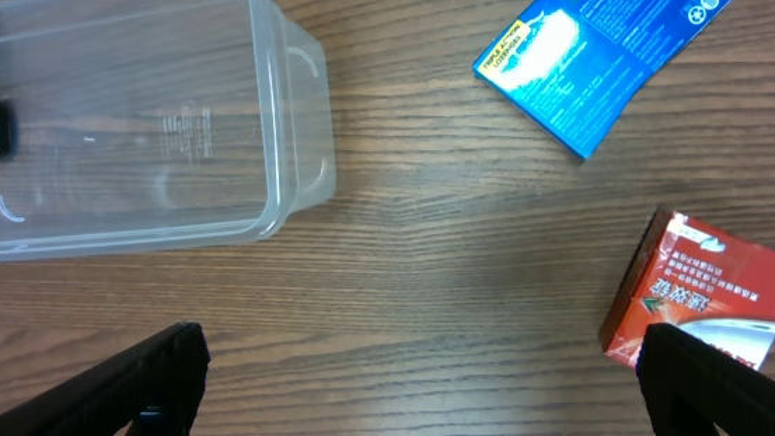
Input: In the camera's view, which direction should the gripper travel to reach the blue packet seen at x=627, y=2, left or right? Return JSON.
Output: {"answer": "right"}
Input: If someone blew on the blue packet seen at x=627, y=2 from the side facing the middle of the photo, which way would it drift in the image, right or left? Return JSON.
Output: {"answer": "right"}
